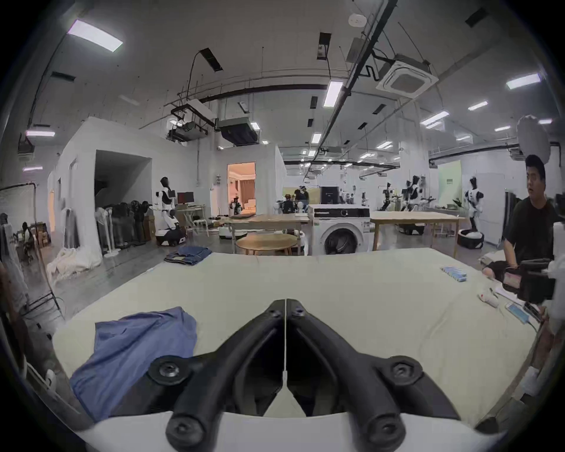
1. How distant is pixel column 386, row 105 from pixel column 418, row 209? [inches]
212.8
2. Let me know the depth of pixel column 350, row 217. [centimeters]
150.2
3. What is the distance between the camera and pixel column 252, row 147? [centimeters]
604.1
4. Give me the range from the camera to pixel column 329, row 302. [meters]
0.562
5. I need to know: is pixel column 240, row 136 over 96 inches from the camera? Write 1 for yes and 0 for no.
1
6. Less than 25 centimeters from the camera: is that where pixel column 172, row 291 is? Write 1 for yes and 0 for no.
0
